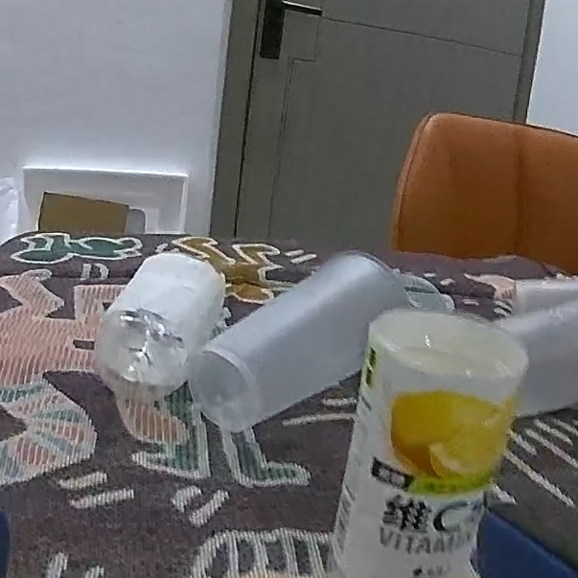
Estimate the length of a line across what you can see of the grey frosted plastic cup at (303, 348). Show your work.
Real span ≈ 6.6 cm
Endpoints: (271, 300), (329, 386)
Apparent span = √((329 − 271)² + (386 − 300)²) = 104 px
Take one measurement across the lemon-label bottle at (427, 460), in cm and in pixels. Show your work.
Real span ≈ 5.6 cm
Endpoints: (350, 445), (493, 473)
Apparent span = √((493 − 350)² + (473 − 445)²) = 146 px
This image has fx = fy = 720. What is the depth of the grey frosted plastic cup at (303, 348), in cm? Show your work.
Distance from the camera = focal length × real span ÷ apparent span = 720 × 6.6 ÷ 104 = 45.7 cm
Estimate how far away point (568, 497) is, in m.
0.391
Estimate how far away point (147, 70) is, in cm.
177.5
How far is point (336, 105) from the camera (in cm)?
184.9
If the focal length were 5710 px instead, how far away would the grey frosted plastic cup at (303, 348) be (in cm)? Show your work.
Distance from the camera = focal length × real span ÷ apparent span = 5710 × 6.6 ÷ 104 = 362.4 cm
